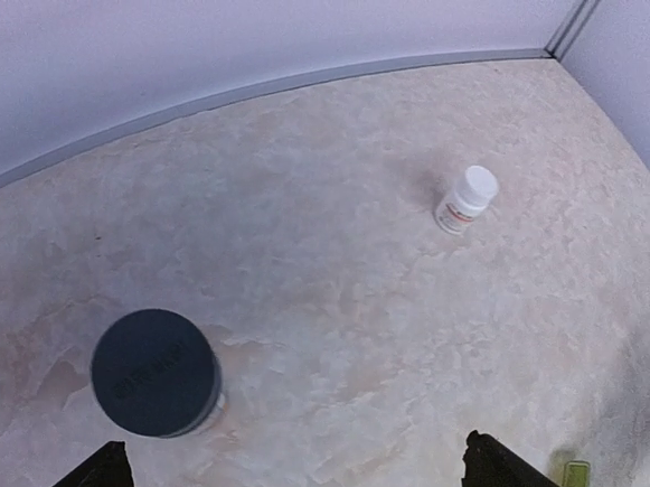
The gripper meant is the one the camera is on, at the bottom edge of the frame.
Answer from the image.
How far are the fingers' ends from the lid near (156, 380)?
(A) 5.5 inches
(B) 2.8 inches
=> (B) 2.8 inches
